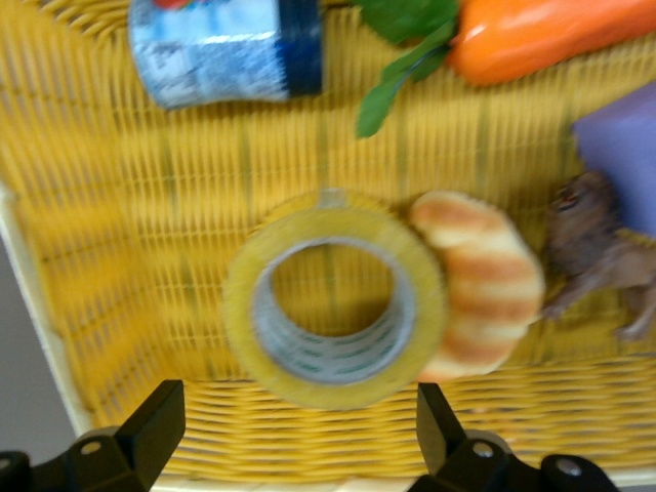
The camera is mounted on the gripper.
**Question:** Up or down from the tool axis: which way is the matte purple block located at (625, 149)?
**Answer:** In the gripper's frame, pointing straight at the matte purple block located at (625, 149) requires the gripper to move up.

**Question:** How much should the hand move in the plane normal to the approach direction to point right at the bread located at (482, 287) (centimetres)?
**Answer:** In the tool frame, pointing the fingers straight at the bread located at (482, 287) calls for a shift of 9.0cm to the right and 3.4cm up.

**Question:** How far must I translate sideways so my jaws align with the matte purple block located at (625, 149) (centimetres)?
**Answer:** That's 14.6cm to the right.

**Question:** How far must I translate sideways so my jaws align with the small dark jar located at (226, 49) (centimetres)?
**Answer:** That's 3.3cm to the left.

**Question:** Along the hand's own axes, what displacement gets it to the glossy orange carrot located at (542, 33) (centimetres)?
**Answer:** It's 10.2cm to the right, 15.0cm up and 2.1cm forward in the gripper's frame.

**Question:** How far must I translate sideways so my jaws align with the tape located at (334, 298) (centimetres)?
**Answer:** That's 1.4cm to the right.

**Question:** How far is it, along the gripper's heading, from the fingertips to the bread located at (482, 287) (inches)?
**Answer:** The bread located at (482, 287): 1.8in.

